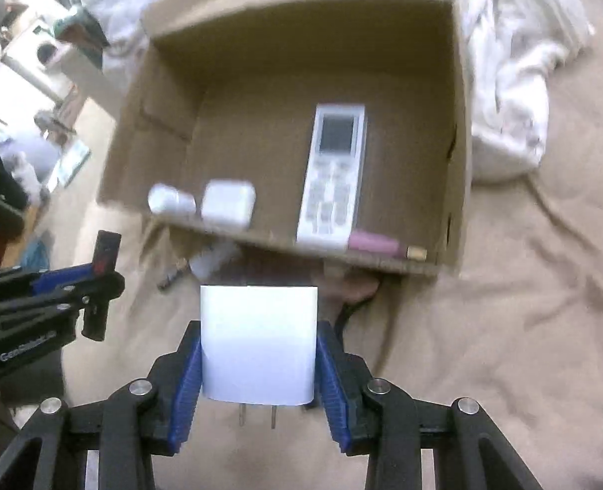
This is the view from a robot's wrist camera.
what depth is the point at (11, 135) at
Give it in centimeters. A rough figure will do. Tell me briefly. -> Along the camera's viewing axis, the point at (11, 135) is 111 cm out.
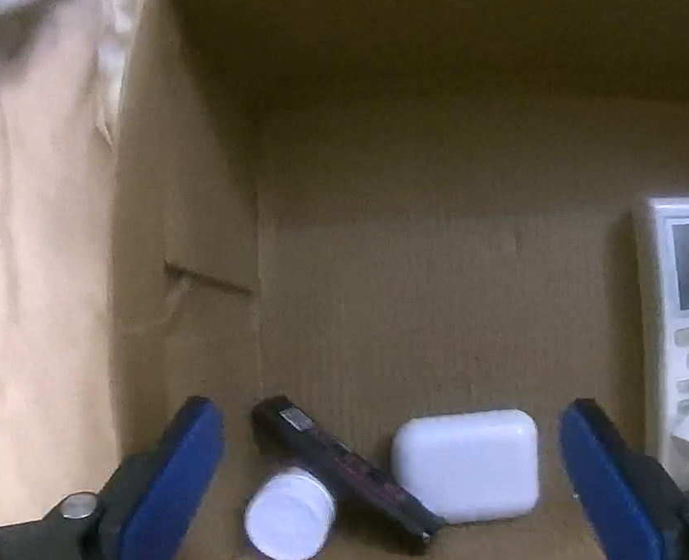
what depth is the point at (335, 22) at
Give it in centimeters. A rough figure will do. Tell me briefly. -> Along the camera's viewing axis, the point at (335, 22) is 14 cm out.
